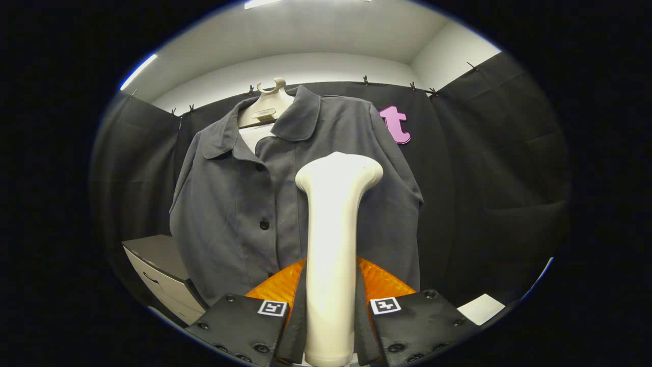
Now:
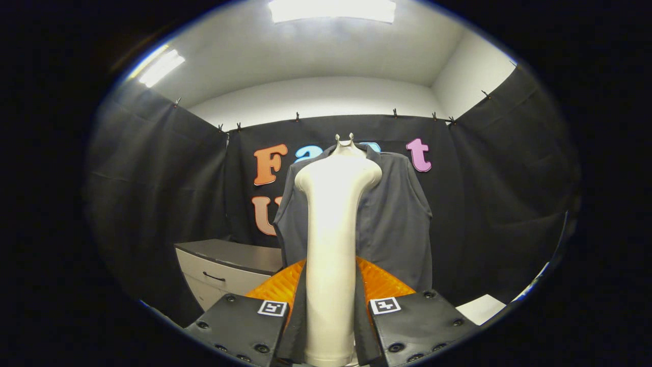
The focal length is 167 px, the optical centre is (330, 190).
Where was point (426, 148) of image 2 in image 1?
[403, 116]
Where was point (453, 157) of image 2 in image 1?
[437, 129]
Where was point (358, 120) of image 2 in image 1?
[321, 87]
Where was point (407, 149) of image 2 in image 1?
[380, 116]
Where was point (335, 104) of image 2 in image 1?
[301, 77]
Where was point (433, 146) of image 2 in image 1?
[412, 115]
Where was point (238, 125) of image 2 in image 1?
[191, 107]
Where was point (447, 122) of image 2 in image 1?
[428, 93]
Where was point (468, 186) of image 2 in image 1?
[457, 163]
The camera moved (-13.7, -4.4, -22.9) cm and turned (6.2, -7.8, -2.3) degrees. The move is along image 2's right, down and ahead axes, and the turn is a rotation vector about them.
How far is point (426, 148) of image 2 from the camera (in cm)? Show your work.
In image 1: (403, 116)
Lens distortion: too large to triangulate
Depth ≈ 112.9 cm
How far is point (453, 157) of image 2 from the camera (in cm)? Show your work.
In image 1: (437, 129)
Lens distortion: too large to triangulate
Depth ≈ 109.8 cm
